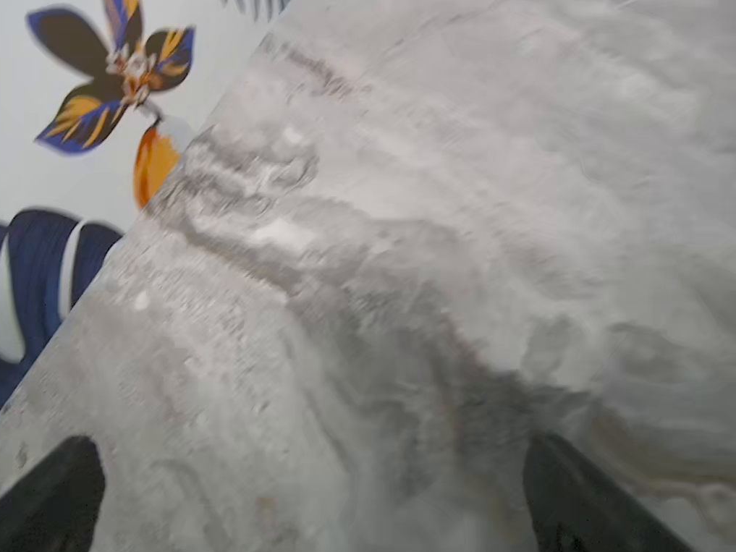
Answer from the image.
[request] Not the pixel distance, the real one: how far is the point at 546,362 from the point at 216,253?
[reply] 6.4 inches
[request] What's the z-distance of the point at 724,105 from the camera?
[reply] 7.5 inches
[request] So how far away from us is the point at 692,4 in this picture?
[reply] 8.5 inches
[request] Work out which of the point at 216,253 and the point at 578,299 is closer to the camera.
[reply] The point at 578,299
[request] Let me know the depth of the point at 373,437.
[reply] 7.1 inches
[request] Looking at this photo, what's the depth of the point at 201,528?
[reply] 7.3 inches
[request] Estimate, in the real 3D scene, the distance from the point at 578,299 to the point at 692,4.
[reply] 5.7 inches
